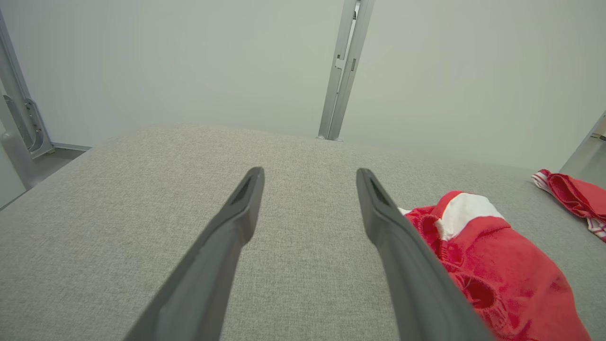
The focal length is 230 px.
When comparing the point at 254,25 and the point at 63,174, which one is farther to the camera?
the point at 254,25

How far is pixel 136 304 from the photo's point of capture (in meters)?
0.172

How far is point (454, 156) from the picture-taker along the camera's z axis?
0.838 metres

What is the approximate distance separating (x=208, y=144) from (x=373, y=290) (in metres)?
0.320

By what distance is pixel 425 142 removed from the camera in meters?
0.813

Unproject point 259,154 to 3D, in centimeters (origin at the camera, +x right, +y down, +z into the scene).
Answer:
(-7.0, -1.4, 37.2)

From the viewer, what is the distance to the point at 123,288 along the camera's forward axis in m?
0.179

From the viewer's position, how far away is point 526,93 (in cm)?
72.6

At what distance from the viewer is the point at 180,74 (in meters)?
0.693

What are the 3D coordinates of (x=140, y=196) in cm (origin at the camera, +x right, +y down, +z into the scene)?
(-18.6, 3.9, 26.1)

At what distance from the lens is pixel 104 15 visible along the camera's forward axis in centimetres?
60.5

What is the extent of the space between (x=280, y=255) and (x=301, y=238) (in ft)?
0.101

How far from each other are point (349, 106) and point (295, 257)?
2.021 feet

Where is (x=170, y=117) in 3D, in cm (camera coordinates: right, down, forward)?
(-43.8, -15.2, 76.1)

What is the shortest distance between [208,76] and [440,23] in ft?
2.243

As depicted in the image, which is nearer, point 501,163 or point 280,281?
point 280,281

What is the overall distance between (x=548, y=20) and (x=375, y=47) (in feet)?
1.676

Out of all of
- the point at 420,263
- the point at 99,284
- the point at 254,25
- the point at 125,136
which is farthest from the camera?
the point at 254,25

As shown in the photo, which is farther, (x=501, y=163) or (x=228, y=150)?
(x=501, y=163)

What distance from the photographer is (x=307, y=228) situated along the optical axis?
10.05 inches

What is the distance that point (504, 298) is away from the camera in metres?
0.174

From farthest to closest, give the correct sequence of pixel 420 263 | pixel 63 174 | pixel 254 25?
pixel 254 25 > pixel 63 174 > pixel 420 263

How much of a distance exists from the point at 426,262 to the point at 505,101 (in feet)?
3.143
